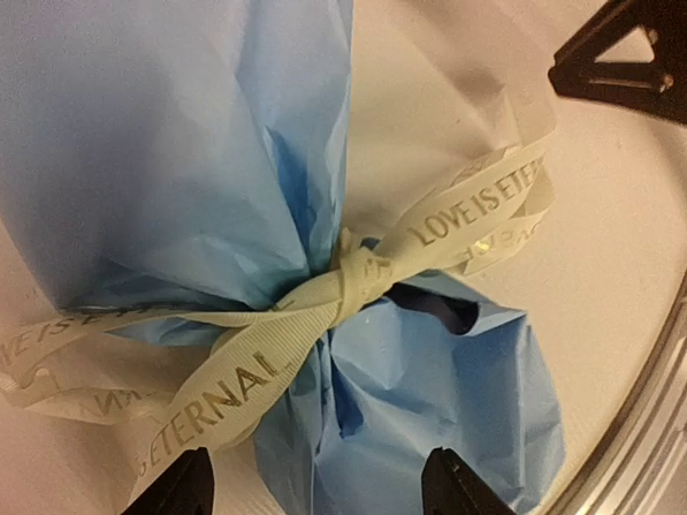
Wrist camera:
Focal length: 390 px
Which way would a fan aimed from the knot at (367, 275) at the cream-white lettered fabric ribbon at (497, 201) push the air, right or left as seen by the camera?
right
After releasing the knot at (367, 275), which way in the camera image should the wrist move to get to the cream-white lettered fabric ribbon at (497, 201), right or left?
right
